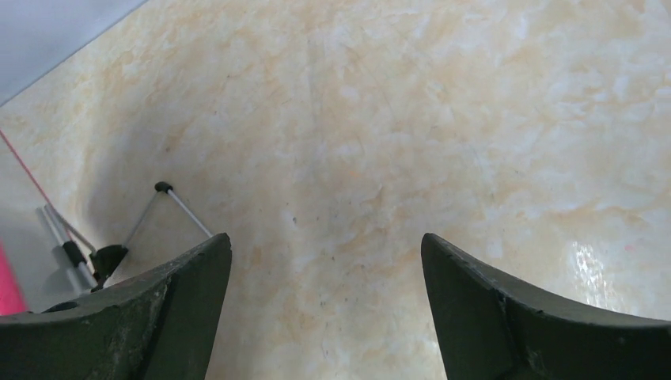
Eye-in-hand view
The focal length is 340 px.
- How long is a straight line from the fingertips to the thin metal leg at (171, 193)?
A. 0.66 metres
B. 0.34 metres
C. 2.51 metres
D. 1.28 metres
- B.
